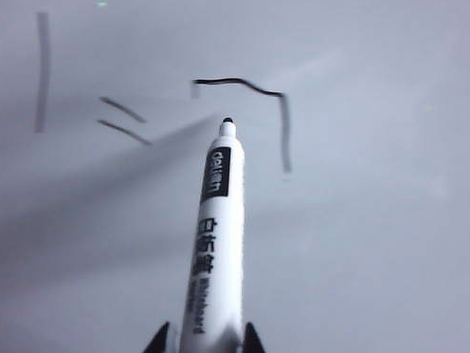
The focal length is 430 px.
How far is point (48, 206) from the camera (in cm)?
28.1
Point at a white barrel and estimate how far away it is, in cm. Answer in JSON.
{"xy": [211, 328], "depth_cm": 10.0}
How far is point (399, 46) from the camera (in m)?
0.17
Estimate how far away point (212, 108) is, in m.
0.21
